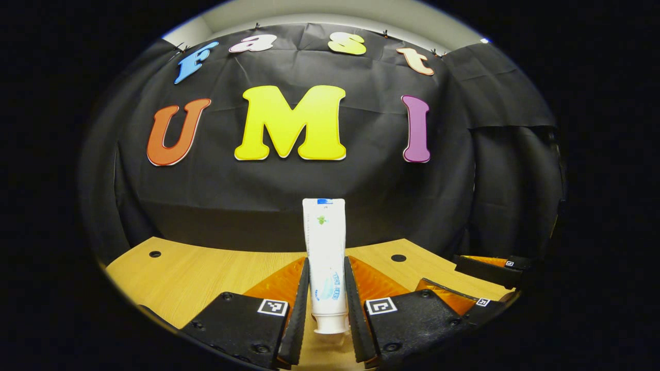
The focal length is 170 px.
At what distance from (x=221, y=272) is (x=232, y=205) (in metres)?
0.231

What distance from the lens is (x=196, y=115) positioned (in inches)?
15.07

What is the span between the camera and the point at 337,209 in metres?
0.130

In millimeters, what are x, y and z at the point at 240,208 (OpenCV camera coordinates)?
(-262, 71, 446)

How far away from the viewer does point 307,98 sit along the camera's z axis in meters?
0.468

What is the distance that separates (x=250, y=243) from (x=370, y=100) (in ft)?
2.330

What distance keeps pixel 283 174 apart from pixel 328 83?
405 mm

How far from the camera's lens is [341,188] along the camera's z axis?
0.506 metres

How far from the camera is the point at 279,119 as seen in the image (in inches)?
17.89

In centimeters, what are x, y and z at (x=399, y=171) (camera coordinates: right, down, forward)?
(26.4, -6.8, 55.6)

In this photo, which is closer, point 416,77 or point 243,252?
point 243,252

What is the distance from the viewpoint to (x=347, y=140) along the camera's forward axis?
1.651 ft

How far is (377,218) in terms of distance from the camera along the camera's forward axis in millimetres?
555

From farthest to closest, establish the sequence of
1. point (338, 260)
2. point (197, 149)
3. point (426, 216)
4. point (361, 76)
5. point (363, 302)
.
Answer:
point (426, 216) → point (361, 76) → point (197, 149) → point (338, 260) → point (363, 302)

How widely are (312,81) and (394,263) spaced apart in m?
0.751

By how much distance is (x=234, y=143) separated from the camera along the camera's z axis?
434 mm

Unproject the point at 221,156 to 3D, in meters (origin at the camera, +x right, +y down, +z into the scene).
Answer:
(-0.324, -0.110, 0.425)

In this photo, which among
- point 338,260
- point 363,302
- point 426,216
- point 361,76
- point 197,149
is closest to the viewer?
point 363,302

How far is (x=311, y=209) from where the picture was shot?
12.8cm

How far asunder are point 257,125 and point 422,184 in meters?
0.651

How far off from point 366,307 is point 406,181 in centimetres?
59.2

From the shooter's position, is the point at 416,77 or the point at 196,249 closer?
the point at 196,249

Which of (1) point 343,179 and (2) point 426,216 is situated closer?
(1) point 343,179
